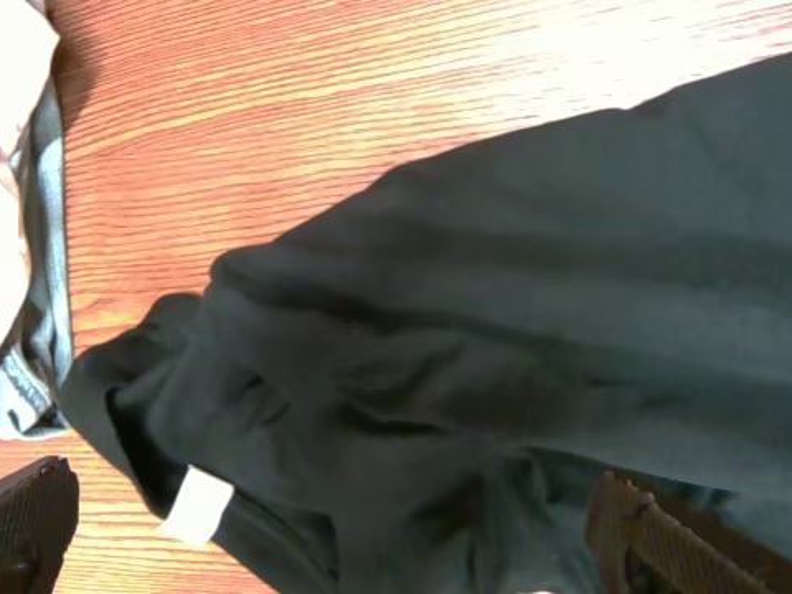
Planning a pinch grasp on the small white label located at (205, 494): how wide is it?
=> The width of the small white label located at (205, 494) is 2.6 cm.
